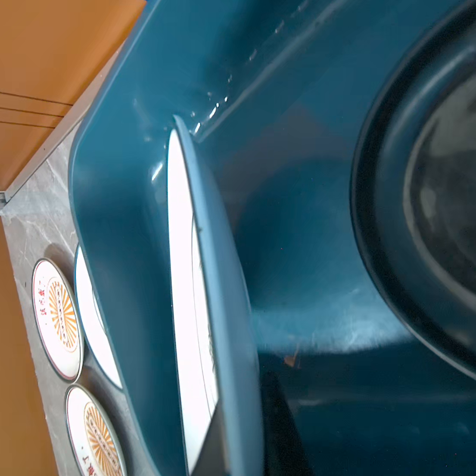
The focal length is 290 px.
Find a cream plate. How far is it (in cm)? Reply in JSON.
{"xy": [57, 323], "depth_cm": 47.3}
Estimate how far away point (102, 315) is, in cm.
21.3
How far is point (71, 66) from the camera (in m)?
0.333
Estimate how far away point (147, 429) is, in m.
0.203
